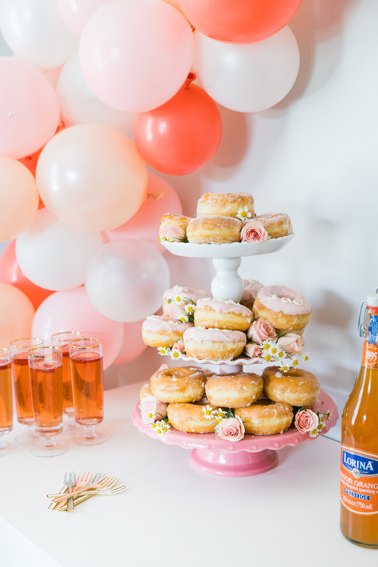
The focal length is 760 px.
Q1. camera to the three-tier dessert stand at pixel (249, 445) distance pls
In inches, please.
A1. 40.2 in

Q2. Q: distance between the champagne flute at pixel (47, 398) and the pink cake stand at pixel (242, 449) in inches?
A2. 13.2 in

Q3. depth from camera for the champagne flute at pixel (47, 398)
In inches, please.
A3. 46.5 in

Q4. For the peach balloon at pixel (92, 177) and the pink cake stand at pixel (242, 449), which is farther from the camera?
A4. the peach balloon

